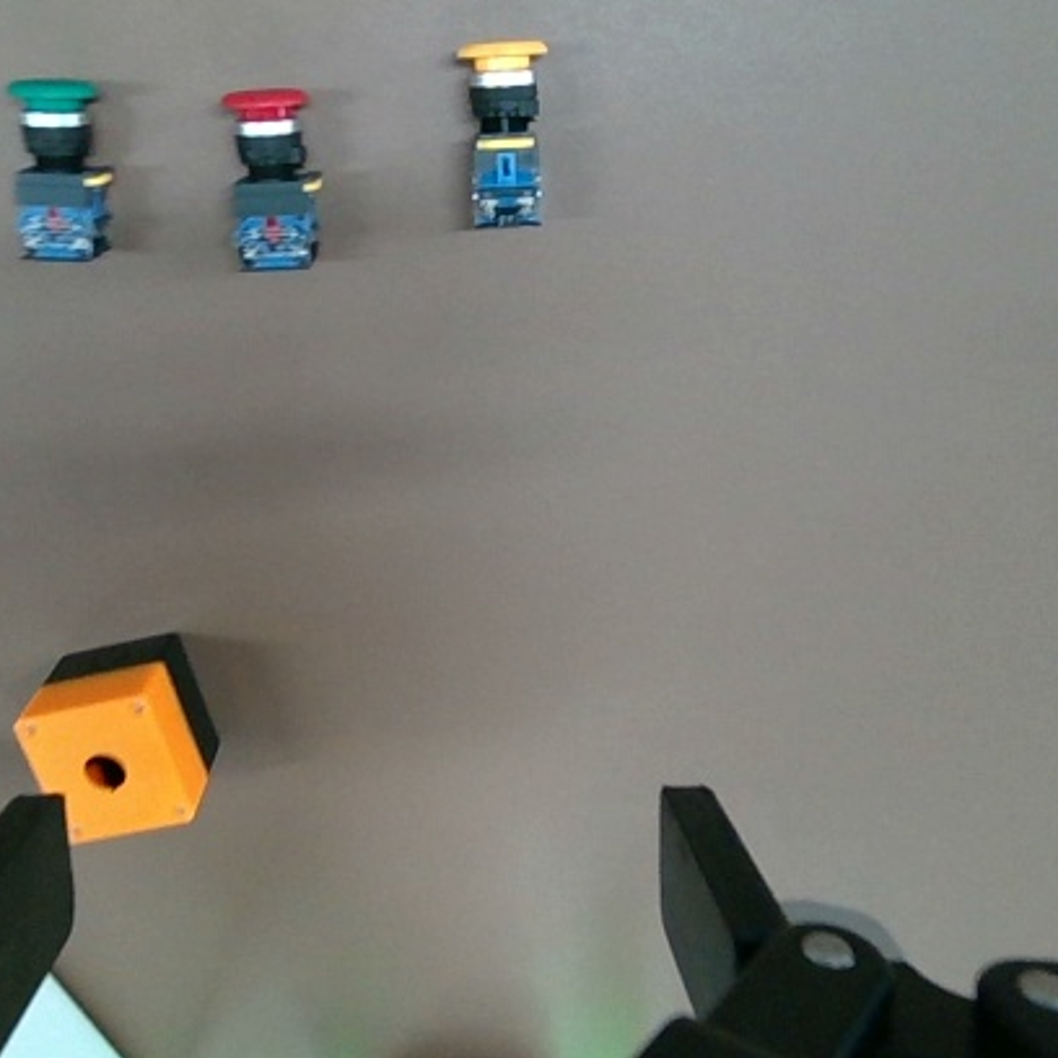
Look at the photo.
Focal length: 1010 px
What distance is the red-capped button from the camera at?
(a) 0.61m
(b) 0.43m
(c) 1.23m
(d) 0.87m
b
What's the orange box's width?
(a) 0.18m
(b) 0.09m
(c) 0.05m
b
how far is the red-capped button located at 255,102 from the orange box located at 117,735 in real life
(a) 0.31m
(b) 0.51m
a
